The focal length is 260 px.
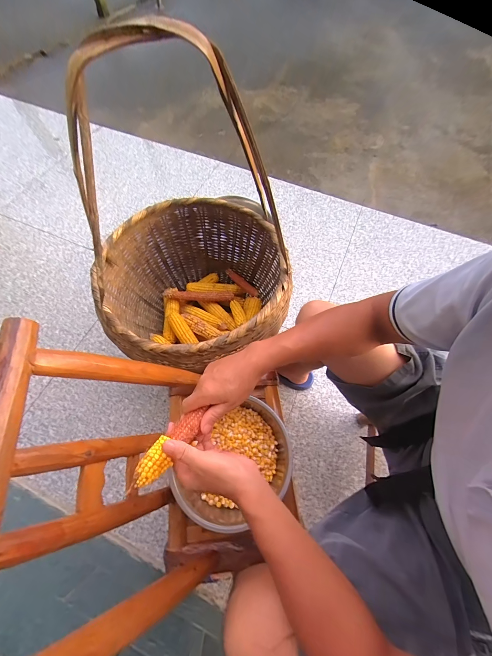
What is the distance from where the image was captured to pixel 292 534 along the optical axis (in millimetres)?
322

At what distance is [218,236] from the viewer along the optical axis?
0.932m

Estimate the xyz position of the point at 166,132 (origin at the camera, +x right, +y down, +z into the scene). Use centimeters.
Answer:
(-47.9, -118.0, 154.3)

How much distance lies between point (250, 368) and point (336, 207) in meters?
1.202

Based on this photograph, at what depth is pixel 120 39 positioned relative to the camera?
0.303m

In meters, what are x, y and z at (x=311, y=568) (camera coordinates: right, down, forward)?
(0.076, 0.278, 0.299)

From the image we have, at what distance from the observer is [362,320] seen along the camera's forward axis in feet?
1.296

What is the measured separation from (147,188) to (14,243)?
65.5cm

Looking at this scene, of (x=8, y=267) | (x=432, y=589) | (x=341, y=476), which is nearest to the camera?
(x=432, y=589)

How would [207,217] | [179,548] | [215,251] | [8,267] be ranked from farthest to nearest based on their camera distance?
1. [8,267]
2. [215,251]
3. [207,217]
4. [179,548]

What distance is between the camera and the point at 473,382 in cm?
27.6

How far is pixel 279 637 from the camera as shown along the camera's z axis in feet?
0.980

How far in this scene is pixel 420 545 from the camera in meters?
0.373

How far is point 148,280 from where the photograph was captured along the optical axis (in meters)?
0.924

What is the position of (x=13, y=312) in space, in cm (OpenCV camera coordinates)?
(-90.9, -6.0, 101.0)

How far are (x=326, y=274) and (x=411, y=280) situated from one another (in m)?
0.360

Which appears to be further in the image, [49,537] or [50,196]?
[50,196]

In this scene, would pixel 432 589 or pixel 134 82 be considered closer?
pixel 432 589

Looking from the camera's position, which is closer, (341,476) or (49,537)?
(49,537)

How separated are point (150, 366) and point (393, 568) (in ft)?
1.510

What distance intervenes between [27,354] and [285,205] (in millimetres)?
1263

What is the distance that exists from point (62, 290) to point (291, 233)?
102.8 cm

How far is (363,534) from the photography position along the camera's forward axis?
16.60 inches
